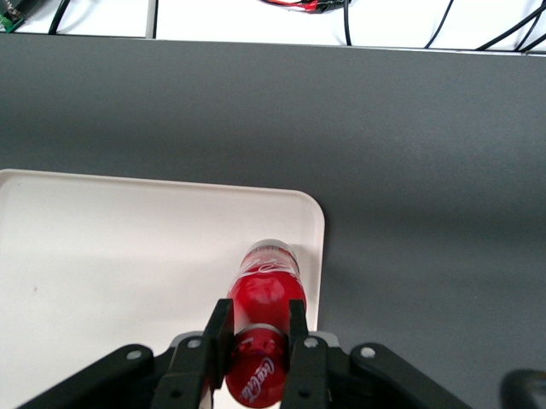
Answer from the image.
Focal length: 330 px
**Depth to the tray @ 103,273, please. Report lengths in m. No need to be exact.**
0.35 meters

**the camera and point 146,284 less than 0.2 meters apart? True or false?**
False

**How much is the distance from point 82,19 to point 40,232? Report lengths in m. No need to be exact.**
0.26 meters

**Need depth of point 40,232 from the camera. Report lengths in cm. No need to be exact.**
36 centimeters

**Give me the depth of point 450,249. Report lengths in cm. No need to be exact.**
34 centimeters

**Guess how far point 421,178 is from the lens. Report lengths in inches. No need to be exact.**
14 inches

